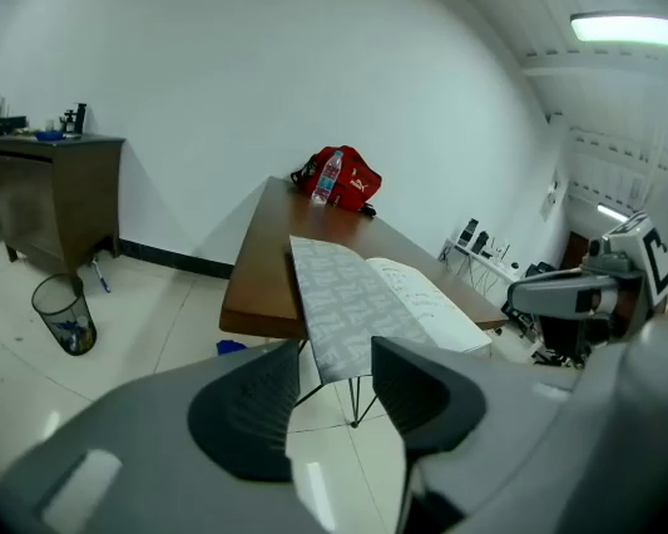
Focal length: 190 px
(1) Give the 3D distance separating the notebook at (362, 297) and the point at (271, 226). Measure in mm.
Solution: 205 mm.
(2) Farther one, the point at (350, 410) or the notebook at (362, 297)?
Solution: The point at (350, 410).
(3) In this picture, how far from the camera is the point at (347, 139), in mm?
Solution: 906 mm.
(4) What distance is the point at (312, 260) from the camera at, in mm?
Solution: 240 mm.
